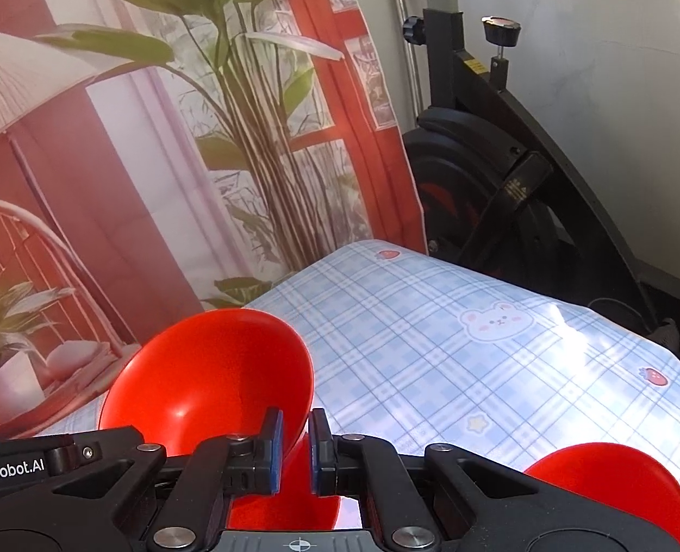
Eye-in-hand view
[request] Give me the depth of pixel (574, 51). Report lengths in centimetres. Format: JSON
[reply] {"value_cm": 60.8}
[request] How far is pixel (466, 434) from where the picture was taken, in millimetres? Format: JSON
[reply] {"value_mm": 259}
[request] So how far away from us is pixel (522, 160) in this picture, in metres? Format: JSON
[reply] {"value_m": 0.557}
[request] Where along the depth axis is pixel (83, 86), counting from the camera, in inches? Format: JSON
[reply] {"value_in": 14.8}
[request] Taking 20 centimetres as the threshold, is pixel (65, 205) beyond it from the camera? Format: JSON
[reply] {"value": true}
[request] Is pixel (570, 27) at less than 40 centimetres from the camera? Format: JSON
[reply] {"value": false}
